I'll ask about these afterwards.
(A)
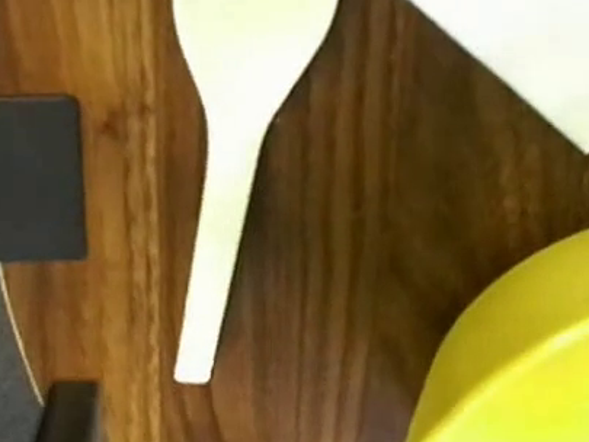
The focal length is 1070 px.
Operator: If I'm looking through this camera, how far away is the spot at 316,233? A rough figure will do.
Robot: The range from the camera to the spot at 316,233 is 299 mm.
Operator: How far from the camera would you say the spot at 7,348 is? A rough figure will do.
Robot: The estimated depth of the spot at 7,348 from the camera is 1117 mm.
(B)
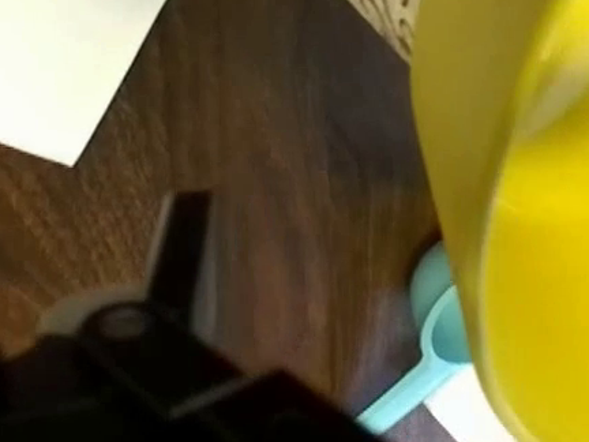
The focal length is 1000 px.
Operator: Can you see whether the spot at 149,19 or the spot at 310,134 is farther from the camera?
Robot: Between the spot at 149,19 and the spot at 310,134, the object deeper in the scene is the spot at 310,134.
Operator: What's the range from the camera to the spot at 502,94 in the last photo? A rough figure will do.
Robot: The image puts the spot at 502,94 in the last photo at a depth of 143 mm.
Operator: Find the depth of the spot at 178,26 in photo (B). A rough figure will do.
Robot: From where the picture was taken, the spot at 178,26 in photo (B) is about 311 mm away.
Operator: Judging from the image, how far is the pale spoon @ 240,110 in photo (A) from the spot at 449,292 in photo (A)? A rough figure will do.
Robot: The direct distance between the pale spoon @ 240,110 in photo (A) and the spot at 449,292 in photo (A) works out to 92 mm.
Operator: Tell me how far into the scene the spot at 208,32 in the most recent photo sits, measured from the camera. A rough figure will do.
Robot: The range from the camera to the spot at 208,32 in the most recent photo is 317 mm.
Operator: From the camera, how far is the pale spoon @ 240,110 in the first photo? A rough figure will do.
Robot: As far as I can tell, the pale spoon @ 240,110 in the first photo is 265 mm from the camera.
